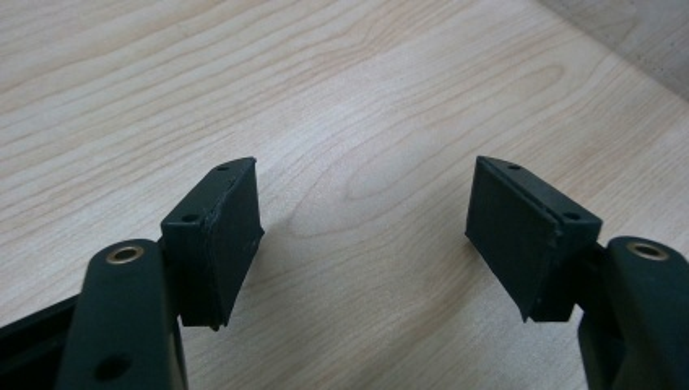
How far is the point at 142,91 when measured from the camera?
13.5 centimetres

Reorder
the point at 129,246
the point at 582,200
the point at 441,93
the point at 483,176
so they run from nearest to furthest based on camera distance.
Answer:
the point at 129,246, the point at 483,176, the point at 582,200, the point at 441,93

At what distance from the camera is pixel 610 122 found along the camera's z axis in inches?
5.08

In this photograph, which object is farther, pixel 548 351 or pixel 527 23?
pixel 527 23

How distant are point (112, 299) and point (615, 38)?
0.20m

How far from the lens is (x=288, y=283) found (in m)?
0.10

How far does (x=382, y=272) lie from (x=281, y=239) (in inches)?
1.26

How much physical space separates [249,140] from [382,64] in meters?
0.06

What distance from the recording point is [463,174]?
0.390 feet

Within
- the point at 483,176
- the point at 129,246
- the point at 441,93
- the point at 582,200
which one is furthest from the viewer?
the point at 441,93

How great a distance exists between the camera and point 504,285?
84mm

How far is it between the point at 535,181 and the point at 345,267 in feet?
0.18

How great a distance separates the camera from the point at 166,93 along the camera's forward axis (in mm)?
134

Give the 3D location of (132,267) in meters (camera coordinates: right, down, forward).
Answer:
(-0.038, 0.013, 0.063)

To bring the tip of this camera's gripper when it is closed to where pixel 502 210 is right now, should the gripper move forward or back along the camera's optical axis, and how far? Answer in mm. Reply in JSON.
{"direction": "back", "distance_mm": 25}

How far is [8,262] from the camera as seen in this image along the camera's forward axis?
105mm

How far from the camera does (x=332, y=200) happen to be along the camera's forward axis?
0.11m

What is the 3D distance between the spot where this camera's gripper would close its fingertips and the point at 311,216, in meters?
0.02

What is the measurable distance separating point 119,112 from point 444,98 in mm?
122

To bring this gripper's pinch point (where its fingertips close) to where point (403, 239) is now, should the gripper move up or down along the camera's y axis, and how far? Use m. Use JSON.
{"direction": "down", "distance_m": 0.018}

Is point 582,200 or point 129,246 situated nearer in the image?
point 129,246

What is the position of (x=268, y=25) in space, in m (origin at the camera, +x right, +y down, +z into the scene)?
(-0.033, -0.074, 0.152)

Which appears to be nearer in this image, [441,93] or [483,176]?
[483,176]

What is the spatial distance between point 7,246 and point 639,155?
0.686 feet

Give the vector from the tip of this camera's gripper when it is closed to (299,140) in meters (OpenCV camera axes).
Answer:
(-0.021, -0.015, 0.017)

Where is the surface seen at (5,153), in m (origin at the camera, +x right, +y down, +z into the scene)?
(-0.118, -0.015, 0.122)

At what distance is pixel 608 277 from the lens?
0.210 feet
